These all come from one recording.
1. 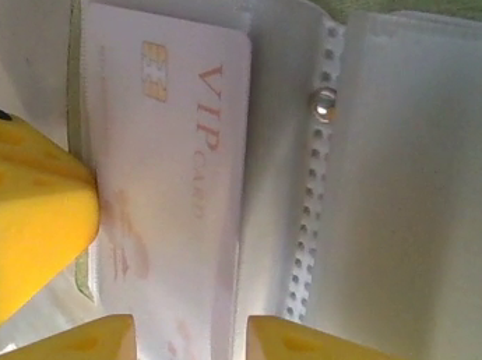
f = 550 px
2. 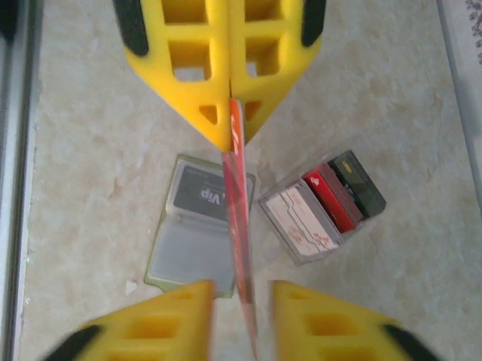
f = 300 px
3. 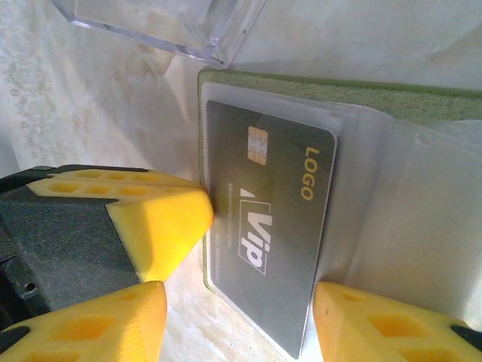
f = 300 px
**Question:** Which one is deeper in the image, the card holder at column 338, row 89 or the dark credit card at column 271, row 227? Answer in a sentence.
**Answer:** The dark credit card, it's more distant.

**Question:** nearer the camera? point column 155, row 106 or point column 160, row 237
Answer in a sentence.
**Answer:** That would be point column 160, row 237.

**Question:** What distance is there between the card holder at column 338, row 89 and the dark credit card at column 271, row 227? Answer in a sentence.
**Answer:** The distance is about 47 mm.

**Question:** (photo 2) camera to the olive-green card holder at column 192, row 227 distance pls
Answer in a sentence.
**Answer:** Its depth is about 352 mm.

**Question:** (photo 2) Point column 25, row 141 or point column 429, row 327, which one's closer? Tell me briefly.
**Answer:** Point column 25, row 141, by the look of it.

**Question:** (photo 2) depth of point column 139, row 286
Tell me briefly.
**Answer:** Roughly 328 mm from the viewpoint.

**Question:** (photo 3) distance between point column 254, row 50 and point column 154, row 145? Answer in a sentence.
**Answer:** My estimate is 83 mm.

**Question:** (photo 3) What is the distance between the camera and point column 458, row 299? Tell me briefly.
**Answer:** Around 65 mm.

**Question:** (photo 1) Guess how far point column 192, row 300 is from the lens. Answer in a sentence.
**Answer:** I'd say 116 mm.

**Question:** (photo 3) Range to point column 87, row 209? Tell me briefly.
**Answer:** Somewhere near 90 mm.

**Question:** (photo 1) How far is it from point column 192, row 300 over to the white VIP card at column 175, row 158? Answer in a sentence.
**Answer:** It comes to 30 mm.

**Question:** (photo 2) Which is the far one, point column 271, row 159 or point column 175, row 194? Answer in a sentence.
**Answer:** The farther one is point column 271, row 159.

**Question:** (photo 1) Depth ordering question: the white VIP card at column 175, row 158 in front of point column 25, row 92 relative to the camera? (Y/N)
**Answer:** Y

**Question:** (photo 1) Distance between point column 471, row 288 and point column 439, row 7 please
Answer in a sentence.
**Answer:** The distance is about 44 mm.

